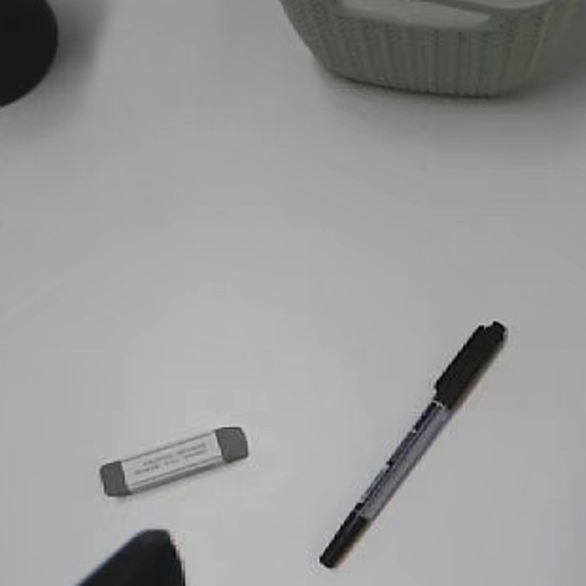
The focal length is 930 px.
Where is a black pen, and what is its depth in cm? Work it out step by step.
Position in the image: (484, 344)
Endpoints: (325, 566), (498, 322)
Span in the image = √((498 − 325)² + (566 − 322)²) = 299 px
Real span ≈ 13.7 cm
Depth = focal length × real span ÷ span in the image = 930 × 13.7 ÷ 299 = 42.6 cm
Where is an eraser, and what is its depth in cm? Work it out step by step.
Position in the image: (206, 450)
Endpoints: (103, 484), (245, 439)
Span in the image = √((245 − 103)² + (484 − 439)²) = 149 px
Real span ≈ 6.6 cm
Depth = focal length × real span ÷ span in the image = 930 × 6.6 ÷ 149 = 41.2 cm
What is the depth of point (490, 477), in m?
0.427
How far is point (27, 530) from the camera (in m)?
0.425
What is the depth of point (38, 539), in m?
0.424
